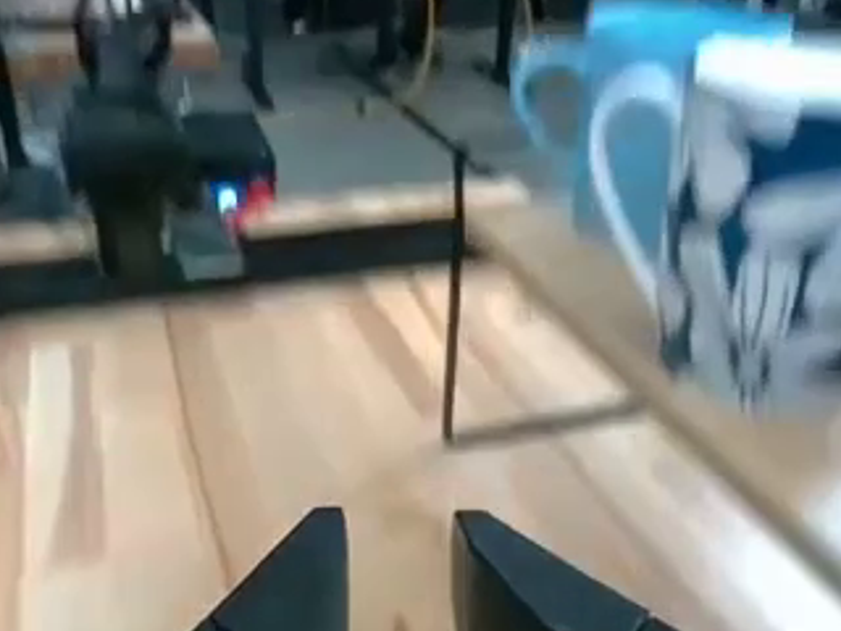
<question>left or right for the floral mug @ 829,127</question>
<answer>Going by the photo, right.</answer>
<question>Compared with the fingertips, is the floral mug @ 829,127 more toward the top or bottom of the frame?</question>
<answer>The floral mug @ 829,127 is nearer the top of the frame than the fingertips.</answer>
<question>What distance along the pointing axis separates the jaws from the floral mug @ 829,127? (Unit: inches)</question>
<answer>6.7 in from the fingertips.</answer>
